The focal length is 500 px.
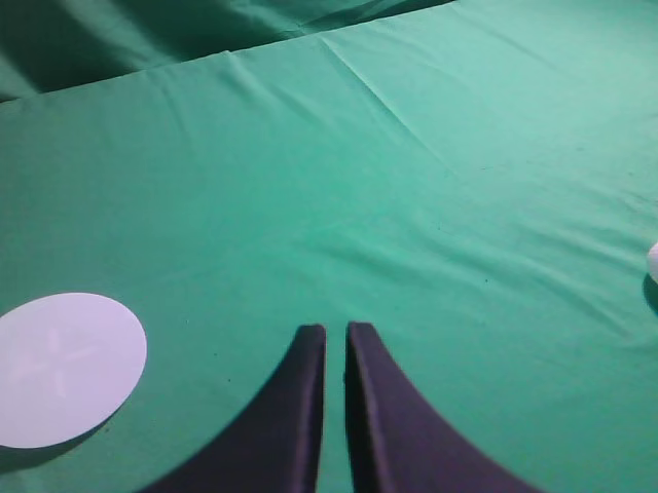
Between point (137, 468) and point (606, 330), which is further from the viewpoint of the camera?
point (606, 330)

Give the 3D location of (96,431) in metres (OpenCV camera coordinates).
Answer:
(-0.146, 0.127, 0.320)

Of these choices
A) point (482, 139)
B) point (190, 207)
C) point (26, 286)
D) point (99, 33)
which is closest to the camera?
point (26, 286)

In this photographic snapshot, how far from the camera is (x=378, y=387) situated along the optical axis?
3.46 inches

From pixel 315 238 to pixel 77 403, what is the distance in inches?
8.26

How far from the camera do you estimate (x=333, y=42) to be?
69.1cm

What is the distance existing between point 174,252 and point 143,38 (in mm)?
361

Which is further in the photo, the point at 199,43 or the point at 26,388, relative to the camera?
the point at 199,43

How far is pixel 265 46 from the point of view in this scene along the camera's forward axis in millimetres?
685

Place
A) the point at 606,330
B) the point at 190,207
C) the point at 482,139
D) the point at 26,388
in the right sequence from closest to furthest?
the point at 26,388 < the point at 606,330 < the point at 190,207 < the point at 482,139

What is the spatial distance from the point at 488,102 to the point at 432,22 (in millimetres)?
216

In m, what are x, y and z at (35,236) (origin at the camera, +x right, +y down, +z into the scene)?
(-0.254, 0.006, 0.442)

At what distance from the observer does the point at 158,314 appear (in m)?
0.381

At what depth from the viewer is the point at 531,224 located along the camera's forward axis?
17.29 inches

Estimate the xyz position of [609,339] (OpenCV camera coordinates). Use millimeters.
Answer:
(197, 77, 359)

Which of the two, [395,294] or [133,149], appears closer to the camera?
[395,294]

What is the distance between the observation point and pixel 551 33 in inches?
27.36

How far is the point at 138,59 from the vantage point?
2.154ft

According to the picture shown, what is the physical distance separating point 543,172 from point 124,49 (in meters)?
0.518

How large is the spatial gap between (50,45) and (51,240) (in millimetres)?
299

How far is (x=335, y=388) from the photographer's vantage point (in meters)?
0.338

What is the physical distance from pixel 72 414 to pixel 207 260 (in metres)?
0.146

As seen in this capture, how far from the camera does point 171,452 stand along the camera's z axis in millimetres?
310
